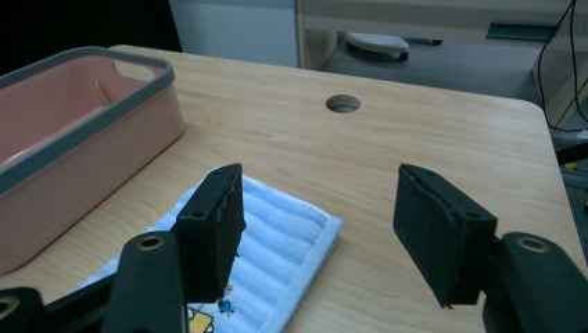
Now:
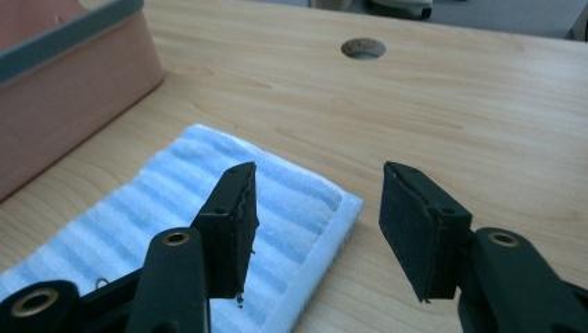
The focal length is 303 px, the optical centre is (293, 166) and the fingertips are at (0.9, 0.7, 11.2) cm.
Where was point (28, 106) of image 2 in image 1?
[95, 156]
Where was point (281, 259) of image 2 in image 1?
[286, 263]
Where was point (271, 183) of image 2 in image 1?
[276, 211]
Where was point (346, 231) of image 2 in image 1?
[330, 242]
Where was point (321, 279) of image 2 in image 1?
[314, 278]
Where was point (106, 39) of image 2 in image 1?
[149, 105]
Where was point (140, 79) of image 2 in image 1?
[169, 132]
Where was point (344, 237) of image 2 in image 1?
[330, 248]
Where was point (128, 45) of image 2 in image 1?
[163, 107]
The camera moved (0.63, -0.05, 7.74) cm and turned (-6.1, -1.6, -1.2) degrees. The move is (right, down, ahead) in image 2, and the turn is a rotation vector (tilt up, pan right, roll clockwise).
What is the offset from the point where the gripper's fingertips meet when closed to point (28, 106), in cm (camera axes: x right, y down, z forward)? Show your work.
In image 1: (95, 156)
Lens distortion: small
Corrected for the turn = (95, 156) rotated by (6.1, 1.6, 1.2) degrees = (106, 120)
Shift in x = 106 - 28 = 78 px
Pixels from centre = 106 - 293 = -187 px
Depth = (focal length * move right - pixels from centre * move ahead) / shift = (303 * 0.63 - (-187) * 7.74) / 78 = (190.89 - (-1447.38)) / 78 = 1638.27 / 78 = 21.0 cm
Right of the camera: about -18.6 cm
Down from the camera: about -4.2 cm
Offset = (right, down, depth) - fingertips = (-18.6, -4.2, 21.0) - (0.9, 0.7, 11.2) = (-19.5, -4.9, 9.8) cm
Is that point where the fingertips would close? no
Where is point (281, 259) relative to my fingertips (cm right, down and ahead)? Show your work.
In image 1: (286, 263)
Lens distortion: small
Corrected for the turn = (286, 263) rotated by (6.1, 1.6, 1.2) degrees = (293, 228)
Shift in y = 228 - 259 = -31 px
Pixels from centre = 228 - 166 = 62 px
Depth = (focal length * move down - pixels from centre * move ahead) / shift = (303 * (-0.05) - 62 * 7.74) / (-31) = (-15.15 - 479.88) / (-31) = -495.03 / (-31) = 16.0 cm
Right of the camera = (x - centre x) * depth / focal length = (281 - 293) * 16.0 / 303 = -0.6 cm
Down from the camera = (y - centre y) * depth / focal length = (259 - 166) * 16.0 / 303 = 4.9 cm
Offset = (right, down, depth) - fingertips = (-0.6, 4.9, 16.0) - (0.9, 0.7, 11.2) = (-1.5, 4.2, 4.8) cm
Is that point where the fingertips would close? no
